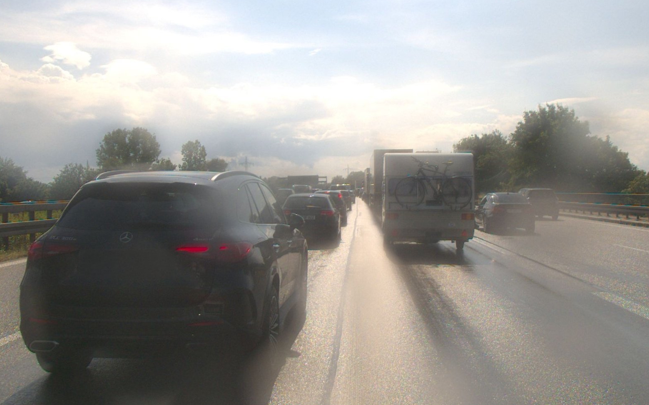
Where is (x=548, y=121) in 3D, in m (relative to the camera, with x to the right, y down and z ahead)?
(20.67, -7.14, 61.72)

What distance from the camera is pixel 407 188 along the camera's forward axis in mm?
16023

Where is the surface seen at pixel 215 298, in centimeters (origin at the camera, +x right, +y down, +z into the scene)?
(-74, 62, 455)

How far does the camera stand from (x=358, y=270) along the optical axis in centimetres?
1261

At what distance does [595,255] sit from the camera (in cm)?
1554

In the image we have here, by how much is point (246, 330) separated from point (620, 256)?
42.1ft

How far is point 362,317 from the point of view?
8151 millimetres

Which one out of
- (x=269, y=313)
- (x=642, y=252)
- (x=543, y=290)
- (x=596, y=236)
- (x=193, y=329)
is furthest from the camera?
(x=596, y=236)

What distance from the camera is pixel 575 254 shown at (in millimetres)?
15814

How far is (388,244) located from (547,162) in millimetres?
54839

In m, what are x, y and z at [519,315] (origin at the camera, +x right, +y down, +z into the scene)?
(2.30, 1.27, 7.95)

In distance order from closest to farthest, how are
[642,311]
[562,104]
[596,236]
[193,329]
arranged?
[193,329] < [642,311] < [596,236] < [562,104]

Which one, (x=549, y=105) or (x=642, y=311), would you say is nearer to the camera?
(x=642, y=311)

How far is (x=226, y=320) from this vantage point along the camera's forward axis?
15.0 ft

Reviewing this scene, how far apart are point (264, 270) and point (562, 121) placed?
197 feet

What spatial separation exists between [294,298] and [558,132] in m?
56.5

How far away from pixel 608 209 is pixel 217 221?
3542 centimetres

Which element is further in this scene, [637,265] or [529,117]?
[529,117]

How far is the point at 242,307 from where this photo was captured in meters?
4.67

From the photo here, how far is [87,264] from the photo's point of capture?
4.71 metres

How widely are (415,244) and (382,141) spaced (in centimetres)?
2846

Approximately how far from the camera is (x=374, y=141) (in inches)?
1725
